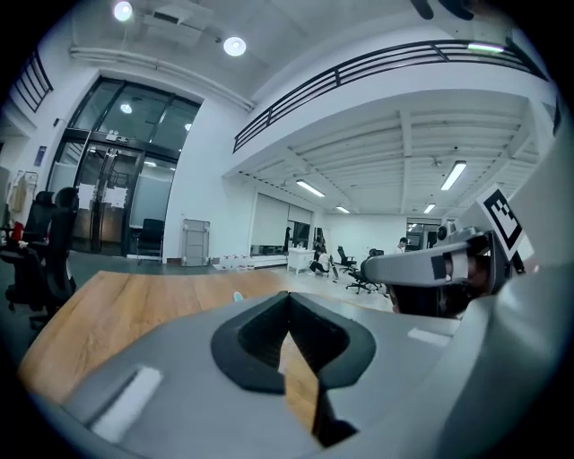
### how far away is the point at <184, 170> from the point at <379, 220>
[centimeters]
716.3

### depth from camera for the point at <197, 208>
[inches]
120.6

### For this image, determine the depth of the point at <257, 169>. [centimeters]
351.0

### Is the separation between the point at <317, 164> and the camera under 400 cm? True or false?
true

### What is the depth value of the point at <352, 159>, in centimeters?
234.4

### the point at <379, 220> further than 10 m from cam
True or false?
false

